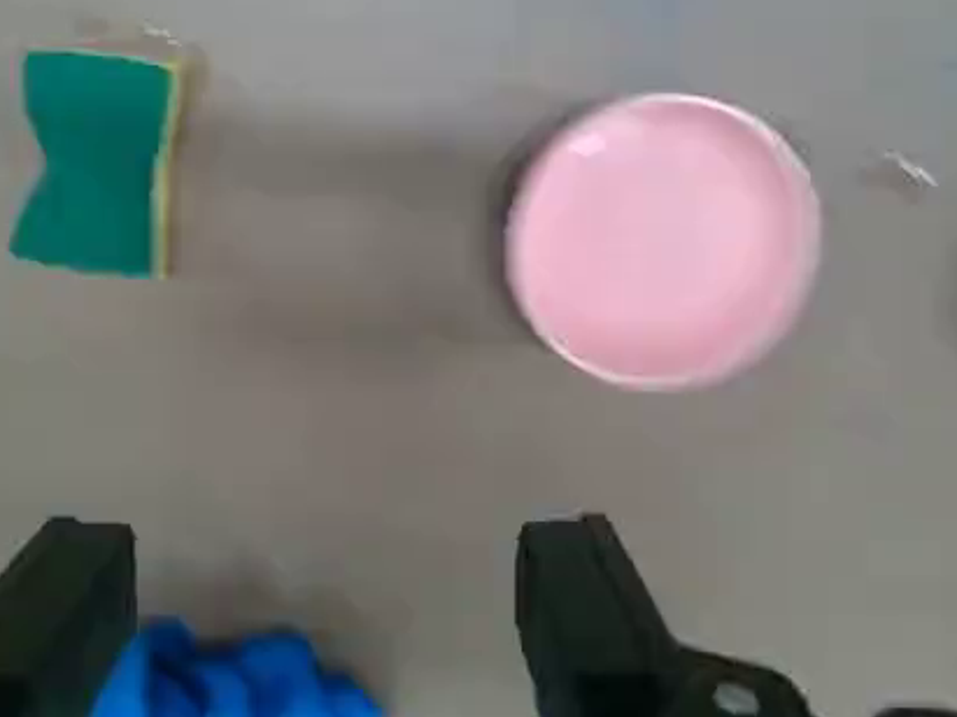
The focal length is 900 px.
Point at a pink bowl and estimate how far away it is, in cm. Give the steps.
Position in the image: (664, 229)
Endpoints: (526, 172), (799, 308)
Size in pixels = sqrt((799 - 526)^2 + (308 - 172)^2) = 305 px
True size ≈ 14.3 cm
Depth = focal length * true size / size in pixels = 900 * 14.3 / 305 = 42.2 cm
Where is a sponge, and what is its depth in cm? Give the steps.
Position in the image: (98, 108)
Endpoints: (88, 270), (105, 52)
Size in pixels = sqrt((105 - 88)^2 + (270 - 52)^2) = 219 px
True size ≈ 10.4 cm
Depth = focal length * true size / size in pixels = 900 * 10.4 / 219 = 42.7 cm
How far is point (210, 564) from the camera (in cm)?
51.0
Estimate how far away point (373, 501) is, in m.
0.501
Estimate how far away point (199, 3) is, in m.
0.435
